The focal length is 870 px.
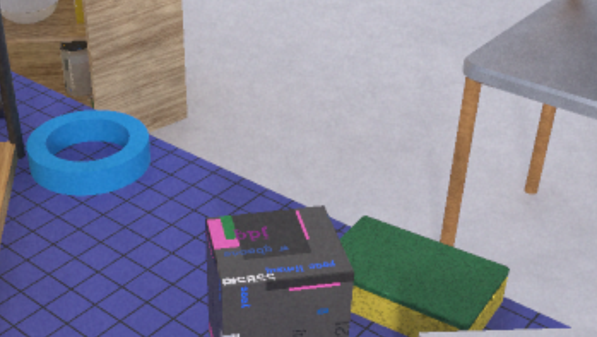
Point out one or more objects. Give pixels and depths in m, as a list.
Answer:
- box (277,315): 0.486 m
- sponge (419,281): 0.609 m

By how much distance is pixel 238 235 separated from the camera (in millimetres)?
504

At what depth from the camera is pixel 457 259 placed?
0.63 meters

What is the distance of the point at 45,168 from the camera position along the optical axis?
0.73 m

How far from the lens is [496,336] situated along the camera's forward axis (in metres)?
0.50

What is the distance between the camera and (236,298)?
18.60 inches
